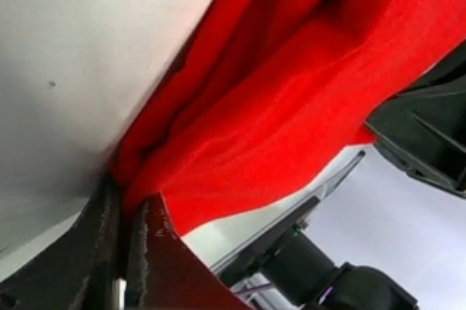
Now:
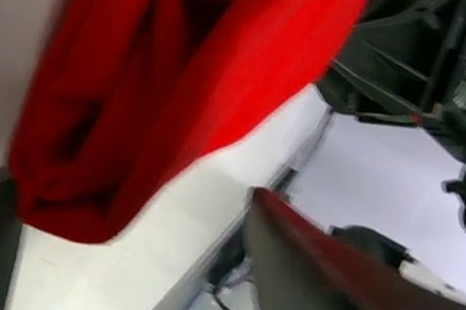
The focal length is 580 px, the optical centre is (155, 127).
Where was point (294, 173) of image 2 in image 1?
[317, 202]
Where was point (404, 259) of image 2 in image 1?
out of view
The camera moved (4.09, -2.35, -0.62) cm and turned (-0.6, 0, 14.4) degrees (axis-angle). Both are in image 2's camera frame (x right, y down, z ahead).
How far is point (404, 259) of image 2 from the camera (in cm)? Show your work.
In image 1: out of view, so can't triangulate
Estimated depth ≈ 58.0 cm
